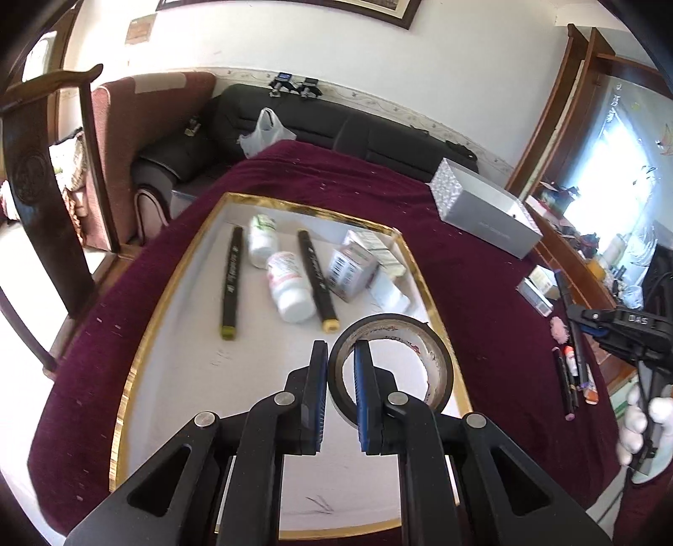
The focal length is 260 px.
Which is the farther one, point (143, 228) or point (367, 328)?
point (143, 228)

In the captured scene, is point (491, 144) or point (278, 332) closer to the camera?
point (278, 332)

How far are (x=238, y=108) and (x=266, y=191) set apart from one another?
4.111ft

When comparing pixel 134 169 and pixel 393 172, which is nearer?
pixel 393 172

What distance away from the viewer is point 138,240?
3.646 ft

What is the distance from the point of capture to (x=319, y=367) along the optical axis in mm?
96

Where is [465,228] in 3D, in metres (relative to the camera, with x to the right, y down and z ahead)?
(0.300, -0.132, 0.543)

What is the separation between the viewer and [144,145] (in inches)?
33.38

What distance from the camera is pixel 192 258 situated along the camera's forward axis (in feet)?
0.632

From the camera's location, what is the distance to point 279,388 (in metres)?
0.174

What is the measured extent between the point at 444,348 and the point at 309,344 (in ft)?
0.406

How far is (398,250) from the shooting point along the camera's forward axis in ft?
1.023

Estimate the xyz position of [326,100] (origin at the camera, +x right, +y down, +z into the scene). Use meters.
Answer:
(-0.073, -1.186, 1.349)

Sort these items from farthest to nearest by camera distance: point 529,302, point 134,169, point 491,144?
point 491,144
point 134,169
point 529,302

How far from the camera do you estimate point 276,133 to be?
107.2cm

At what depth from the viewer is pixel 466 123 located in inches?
54.59

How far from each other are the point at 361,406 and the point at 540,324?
0.490 metres

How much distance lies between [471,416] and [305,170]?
51.4cm

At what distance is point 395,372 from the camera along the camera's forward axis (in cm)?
21.7

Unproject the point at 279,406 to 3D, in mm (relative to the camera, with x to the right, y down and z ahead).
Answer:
(-18, 39, 74)

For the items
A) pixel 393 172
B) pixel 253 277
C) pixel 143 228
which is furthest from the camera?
pixel 143 228

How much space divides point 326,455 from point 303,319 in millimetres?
116

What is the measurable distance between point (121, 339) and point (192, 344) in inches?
2.46
